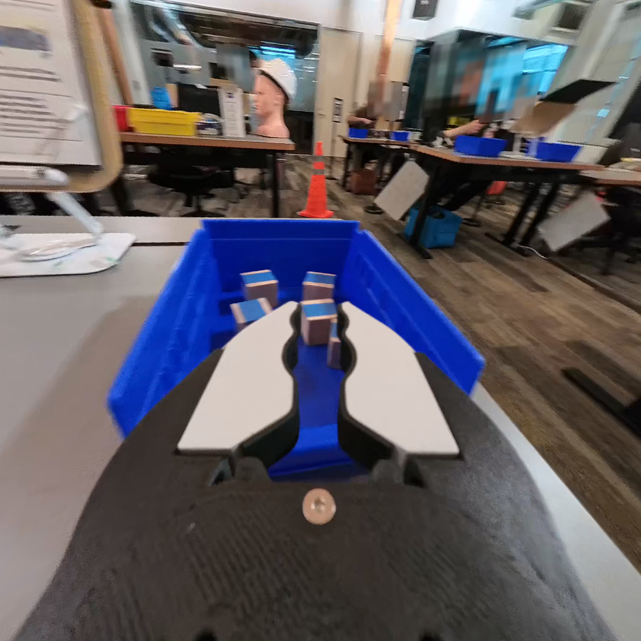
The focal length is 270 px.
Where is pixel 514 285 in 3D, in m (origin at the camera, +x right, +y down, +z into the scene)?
(1.454, -0.259, 2.018)

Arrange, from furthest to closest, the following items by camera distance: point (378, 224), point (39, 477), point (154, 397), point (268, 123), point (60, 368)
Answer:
point (378, 224)
point (268, 123)
point (60, 368)
point (39, 477)
point (154, 397)

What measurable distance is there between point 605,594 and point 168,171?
8.123 feet

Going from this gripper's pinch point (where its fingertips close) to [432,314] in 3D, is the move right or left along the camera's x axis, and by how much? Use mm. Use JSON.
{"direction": "right", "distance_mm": 91}

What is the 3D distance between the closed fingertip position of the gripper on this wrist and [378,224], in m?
3.061

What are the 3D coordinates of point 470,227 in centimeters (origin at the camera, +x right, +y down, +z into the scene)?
(173.8, -107.4, 310.8)

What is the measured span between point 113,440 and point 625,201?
3.396 m

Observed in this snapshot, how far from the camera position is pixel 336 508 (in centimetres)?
5.1

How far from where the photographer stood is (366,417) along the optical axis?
0.072 m

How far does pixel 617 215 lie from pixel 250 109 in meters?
2.934

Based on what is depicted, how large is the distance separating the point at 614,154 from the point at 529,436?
330.5 centimetres

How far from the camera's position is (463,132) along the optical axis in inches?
91.55

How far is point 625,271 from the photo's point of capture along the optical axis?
7.782ft

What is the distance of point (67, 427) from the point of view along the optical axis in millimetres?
223

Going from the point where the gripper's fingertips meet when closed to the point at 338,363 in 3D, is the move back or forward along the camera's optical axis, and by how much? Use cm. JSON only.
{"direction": "forward", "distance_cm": 14.1}

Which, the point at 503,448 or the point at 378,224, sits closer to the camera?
the point at 503,448

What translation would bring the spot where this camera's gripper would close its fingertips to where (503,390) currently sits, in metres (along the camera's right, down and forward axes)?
(0.816, 0.319, 1.050)

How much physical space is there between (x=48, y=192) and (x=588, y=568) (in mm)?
636

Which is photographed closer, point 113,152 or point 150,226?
point 113,152

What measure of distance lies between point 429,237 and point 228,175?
176.7cm

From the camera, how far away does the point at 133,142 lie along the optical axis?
4.914 feet

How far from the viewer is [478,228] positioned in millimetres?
3094

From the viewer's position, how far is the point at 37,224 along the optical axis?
1.829ft

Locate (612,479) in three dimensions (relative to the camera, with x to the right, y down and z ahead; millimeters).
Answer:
(995, 543, 915)

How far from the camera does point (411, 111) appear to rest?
489.4 cm

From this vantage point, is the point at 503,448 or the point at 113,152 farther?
the point at 113,152

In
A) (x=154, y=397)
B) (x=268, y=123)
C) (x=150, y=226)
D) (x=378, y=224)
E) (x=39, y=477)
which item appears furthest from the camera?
(x=378, y=224)
